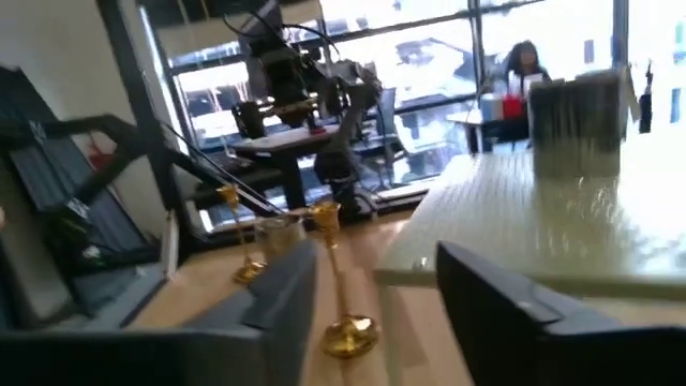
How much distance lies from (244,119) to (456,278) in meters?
0.506

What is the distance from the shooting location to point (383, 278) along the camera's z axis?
0.231 m

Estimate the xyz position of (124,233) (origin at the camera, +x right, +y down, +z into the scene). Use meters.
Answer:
(-1.930, 0.342, 2.959)

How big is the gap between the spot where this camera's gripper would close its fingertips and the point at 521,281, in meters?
0.043

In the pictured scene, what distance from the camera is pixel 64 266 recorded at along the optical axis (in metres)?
0.751

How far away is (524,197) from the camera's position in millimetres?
306

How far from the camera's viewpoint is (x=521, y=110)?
2.345 meters

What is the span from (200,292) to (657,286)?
0.591m

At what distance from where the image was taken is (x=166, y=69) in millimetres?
3310

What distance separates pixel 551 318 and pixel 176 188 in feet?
2.561

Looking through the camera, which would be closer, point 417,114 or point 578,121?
point 578,121

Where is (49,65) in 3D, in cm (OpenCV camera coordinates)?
(-247.0, -104.9, 283.1)

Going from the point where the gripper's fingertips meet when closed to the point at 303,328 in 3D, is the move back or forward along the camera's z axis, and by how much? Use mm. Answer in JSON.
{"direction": "back", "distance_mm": 21}

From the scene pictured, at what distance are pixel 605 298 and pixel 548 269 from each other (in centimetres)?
2.8

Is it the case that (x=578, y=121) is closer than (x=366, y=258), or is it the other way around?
(x=578, y=121)

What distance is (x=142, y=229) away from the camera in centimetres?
333.7

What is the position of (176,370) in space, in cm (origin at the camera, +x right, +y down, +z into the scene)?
(-1.8, 1.8, 3.5)

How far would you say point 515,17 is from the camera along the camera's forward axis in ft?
11.024

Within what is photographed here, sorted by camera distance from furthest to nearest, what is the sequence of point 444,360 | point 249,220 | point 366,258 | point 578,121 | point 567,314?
point 249,220 → point 366,258 → point 444,360 → point 578,121 → point 567,314

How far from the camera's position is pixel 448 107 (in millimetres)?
3454

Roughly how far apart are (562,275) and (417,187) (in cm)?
71.7

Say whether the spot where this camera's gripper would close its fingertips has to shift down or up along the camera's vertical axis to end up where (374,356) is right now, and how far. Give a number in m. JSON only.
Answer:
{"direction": "down", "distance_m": 0.154}

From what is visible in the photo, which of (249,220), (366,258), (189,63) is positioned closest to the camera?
(366,258)

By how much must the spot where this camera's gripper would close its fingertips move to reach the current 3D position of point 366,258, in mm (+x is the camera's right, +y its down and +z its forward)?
(18, 93, 484)

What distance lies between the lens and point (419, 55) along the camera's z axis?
3399mm

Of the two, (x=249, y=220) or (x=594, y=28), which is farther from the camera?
(x=594, y=28)

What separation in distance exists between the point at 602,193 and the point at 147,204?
12.064ft
